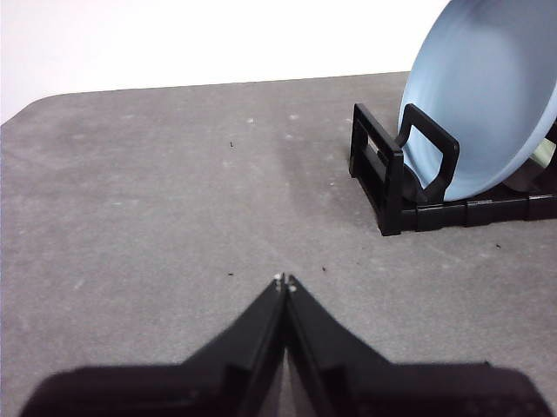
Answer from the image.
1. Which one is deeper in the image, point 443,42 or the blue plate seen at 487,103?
point 443,42
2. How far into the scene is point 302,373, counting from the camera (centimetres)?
9.1 cm
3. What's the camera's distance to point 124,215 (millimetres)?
377 mm
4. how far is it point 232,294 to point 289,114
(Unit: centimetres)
36.6 cm
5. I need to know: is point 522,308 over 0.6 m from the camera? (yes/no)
no
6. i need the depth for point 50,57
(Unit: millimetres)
677 mm
